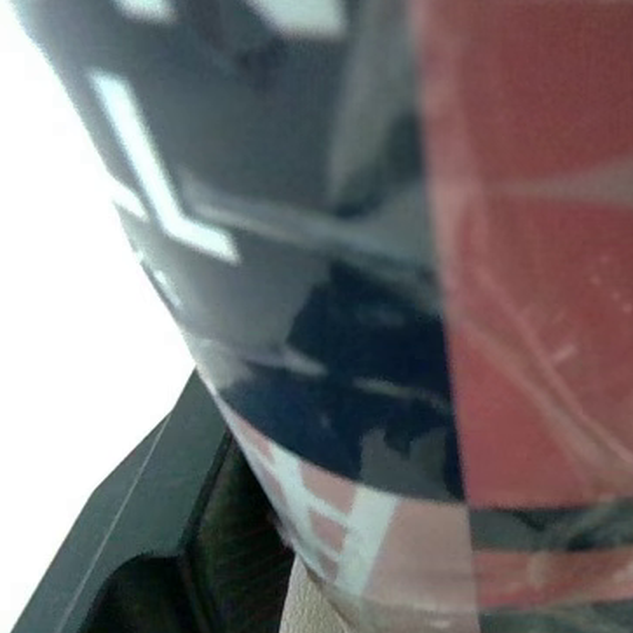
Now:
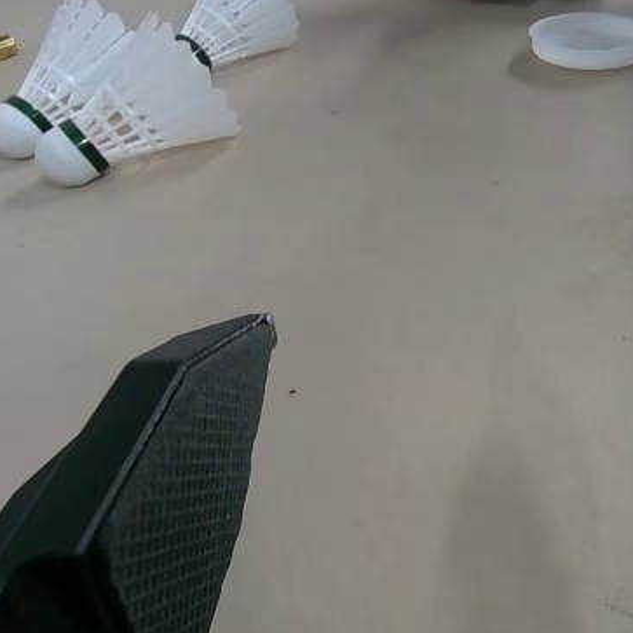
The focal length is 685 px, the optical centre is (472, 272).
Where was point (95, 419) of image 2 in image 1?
on the gripper
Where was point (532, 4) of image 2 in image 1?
out of view
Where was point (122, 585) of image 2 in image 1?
on the gripper
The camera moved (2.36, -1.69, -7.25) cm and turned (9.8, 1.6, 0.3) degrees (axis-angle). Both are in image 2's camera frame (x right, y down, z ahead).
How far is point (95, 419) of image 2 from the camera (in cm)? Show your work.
Same point in image 1: it moves with the camera, so can't triangulate
Depth by eye ≈ 6.9 cm
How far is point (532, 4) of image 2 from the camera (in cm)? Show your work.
Same point in image 1: out of view, so can't triangulate
Depth by eye ≈ 47.5 cm
